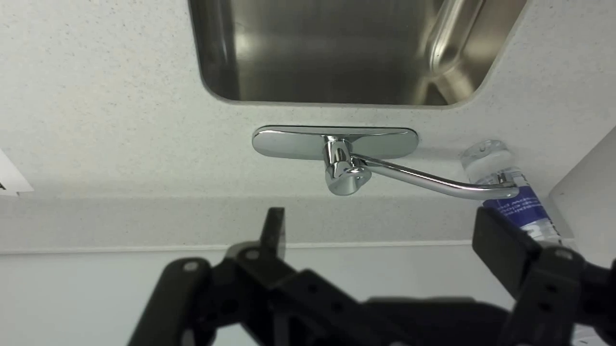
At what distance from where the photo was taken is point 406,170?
0.470 meters

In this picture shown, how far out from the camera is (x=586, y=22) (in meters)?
0.419

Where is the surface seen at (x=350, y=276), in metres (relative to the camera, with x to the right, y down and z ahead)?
(0.066, 0.165, 0.565)

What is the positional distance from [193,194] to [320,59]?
321 mm

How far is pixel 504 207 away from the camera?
527 millimetres

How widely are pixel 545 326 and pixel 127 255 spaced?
0.599 meters

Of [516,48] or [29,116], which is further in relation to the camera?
[29,116]

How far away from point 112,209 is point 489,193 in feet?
1.903

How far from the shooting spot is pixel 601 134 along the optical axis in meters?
0.568

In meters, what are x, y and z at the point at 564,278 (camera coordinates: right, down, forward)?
(0.070, 0.029, 0.097)

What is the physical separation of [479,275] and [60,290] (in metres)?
0.651

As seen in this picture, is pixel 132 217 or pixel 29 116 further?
pixel 132 217

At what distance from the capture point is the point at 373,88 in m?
0.599

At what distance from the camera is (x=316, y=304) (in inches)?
3.39

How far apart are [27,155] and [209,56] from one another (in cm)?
31.3

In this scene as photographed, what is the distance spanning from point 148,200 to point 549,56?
25.25 inches

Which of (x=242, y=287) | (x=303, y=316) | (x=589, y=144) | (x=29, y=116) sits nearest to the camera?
(x=303, y=316)

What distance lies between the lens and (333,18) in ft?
1.830

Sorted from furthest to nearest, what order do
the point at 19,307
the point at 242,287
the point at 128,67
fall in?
the point at 19,307 > the point at 128,67 > the point at 242,287

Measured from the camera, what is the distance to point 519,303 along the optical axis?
0.281 ft

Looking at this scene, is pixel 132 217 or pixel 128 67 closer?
pixel 128 67

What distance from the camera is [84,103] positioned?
0.463 m

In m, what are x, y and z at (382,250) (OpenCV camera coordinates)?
(0.124, 0.130, 0.599)
